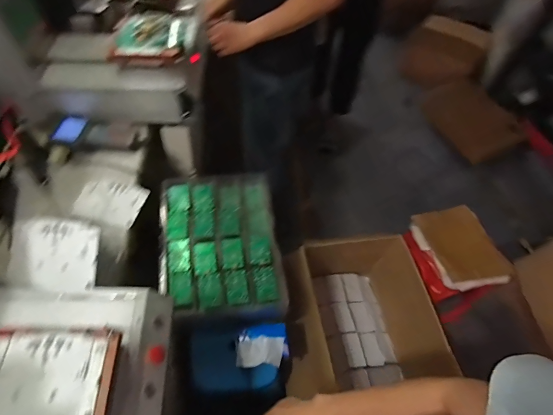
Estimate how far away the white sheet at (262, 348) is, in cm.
98.3
